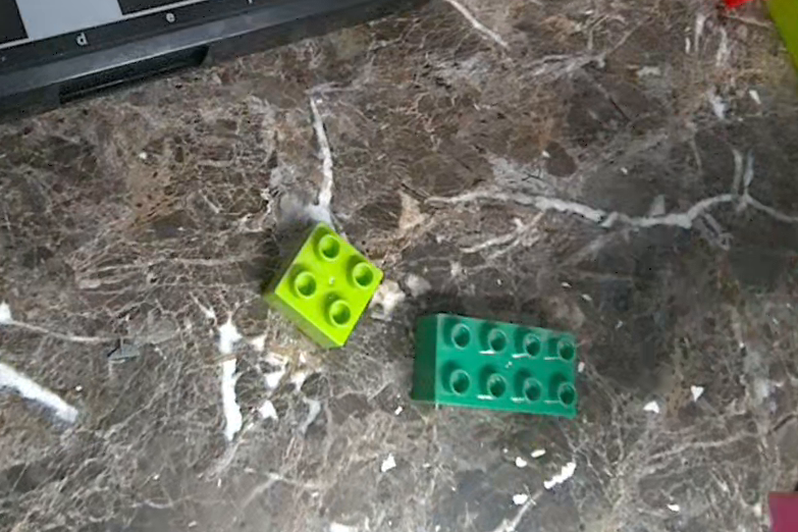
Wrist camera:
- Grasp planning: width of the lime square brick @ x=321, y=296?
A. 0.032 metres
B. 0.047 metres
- A
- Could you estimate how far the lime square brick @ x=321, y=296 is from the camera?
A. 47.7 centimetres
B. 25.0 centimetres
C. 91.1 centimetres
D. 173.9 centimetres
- B
